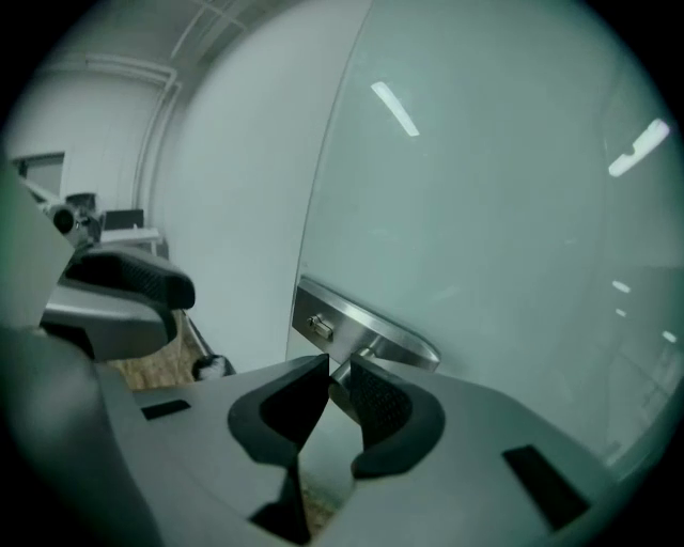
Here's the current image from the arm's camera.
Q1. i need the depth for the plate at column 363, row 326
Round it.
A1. About 15 cm

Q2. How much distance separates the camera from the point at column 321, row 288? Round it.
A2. About 18 cm

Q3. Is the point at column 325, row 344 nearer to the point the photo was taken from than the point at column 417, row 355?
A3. No

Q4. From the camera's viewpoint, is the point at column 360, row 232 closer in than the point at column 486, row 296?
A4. No

